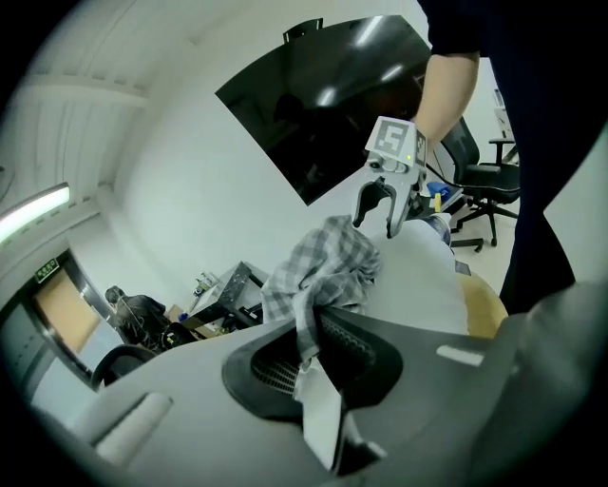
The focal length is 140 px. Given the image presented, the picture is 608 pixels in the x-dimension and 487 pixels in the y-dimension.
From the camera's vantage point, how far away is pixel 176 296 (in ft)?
4.798

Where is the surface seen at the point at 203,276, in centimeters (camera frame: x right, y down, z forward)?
(-110.1, 40.0, 133.2)

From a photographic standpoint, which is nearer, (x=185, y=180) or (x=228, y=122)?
(x=228, y=122)

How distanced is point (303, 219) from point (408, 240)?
0.889 metres

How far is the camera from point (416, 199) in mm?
663

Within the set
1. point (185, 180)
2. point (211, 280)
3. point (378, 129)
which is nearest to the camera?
point (378, 129)

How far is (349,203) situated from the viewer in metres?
1.083

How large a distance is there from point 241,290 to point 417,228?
1224mm

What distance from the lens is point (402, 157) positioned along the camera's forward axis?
17.2cm

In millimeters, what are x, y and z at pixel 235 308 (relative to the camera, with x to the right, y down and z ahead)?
(-530, 520, 950)

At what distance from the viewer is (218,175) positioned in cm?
97.6

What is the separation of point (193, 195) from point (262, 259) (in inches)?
33.43

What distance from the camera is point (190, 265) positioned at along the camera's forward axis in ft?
4.401

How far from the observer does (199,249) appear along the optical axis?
1.254 m

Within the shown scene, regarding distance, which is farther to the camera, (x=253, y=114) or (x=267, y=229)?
(x=267, y=229)

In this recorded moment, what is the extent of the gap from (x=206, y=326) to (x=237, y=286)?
97.4cm

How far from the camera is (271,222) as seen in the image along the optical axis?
1.138 m

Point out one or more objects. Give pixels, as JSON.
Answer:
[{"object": "cloth", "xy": [318, 262]}]
